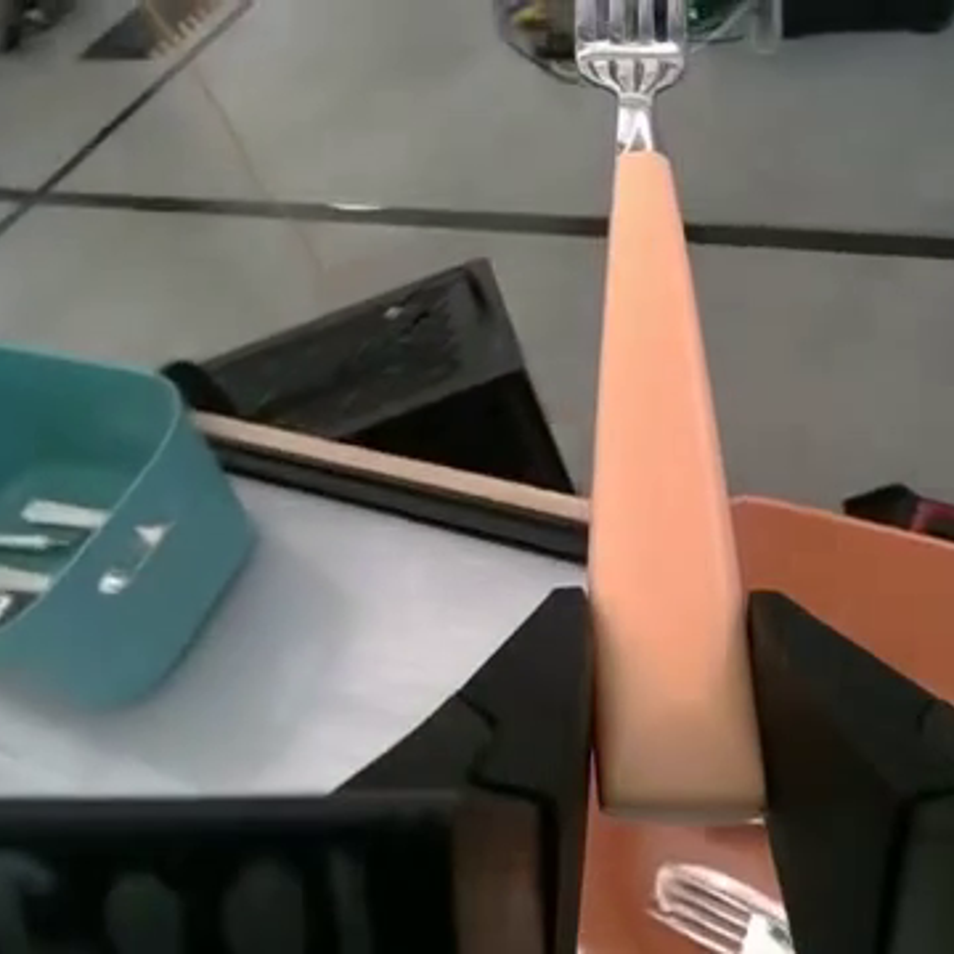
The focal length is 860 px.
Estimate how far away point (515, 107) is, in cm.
257.1
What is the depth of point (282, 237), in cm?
235.7
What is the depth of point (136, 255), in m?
2.430
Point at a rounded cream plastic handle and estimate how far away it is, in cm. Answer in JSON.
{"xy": [674, 692], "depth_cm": 9.5}
